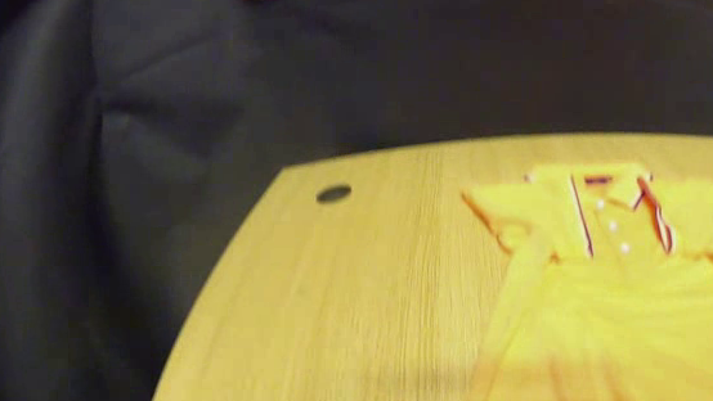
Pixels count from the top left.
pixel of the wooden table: (303, 348)
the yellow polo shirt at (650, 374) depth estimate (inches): 7.3
